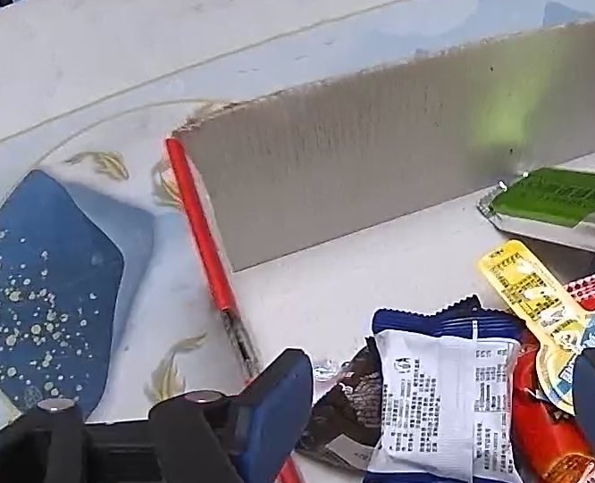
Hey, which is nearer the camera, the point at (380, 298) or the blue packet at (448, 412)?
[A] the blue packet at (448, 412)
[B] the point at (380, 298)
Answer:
A
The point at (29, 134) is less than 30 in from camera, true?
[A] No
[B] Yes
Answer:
B
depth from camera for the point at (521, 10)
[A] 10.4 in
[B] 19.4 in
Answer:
B
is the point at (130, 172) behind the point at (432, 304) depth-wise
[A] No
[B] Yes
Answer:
B
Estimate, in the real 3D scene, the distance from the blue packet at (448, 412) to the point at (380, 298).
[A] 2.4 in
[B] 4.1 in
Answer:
B
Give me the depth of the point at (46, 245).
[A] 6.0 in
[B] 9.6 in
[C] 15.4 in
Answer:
C
